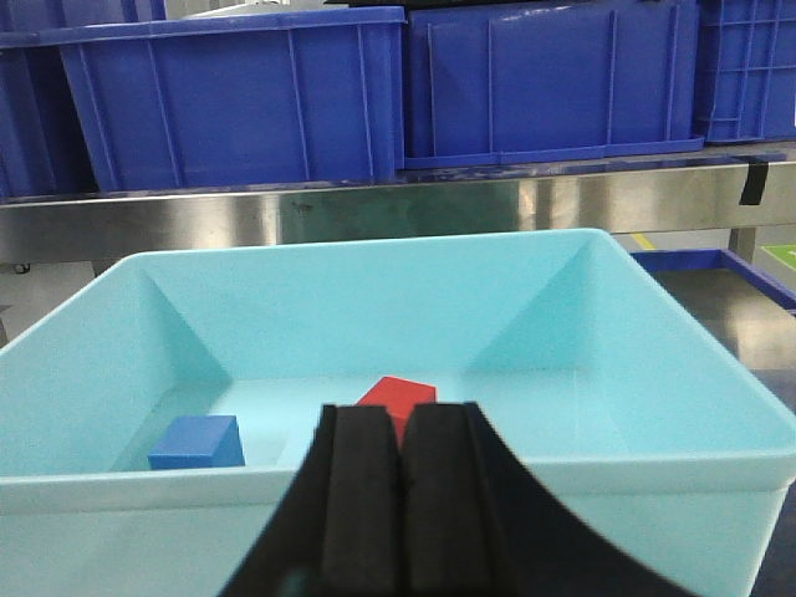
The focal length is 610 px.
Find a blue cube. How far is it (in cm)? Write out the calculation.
Pixel: (197, 442)
Endpoints: (159, 443), (239, 440)
Size in pixels = √((239 − 159)² + (443 − 440)²) = 80 px
Real size ≈ 4.1 cm
Depth = focal length × real size / size in pixels = 610 × 4.1 / 80 = 31.3 cm
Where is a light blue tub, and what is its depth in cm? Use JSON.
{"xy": [626, 407], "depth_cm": 34.3}
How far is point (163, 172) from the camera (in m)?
0.620
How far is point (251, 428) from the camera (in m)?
0.388
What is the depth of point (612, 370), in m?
0.365
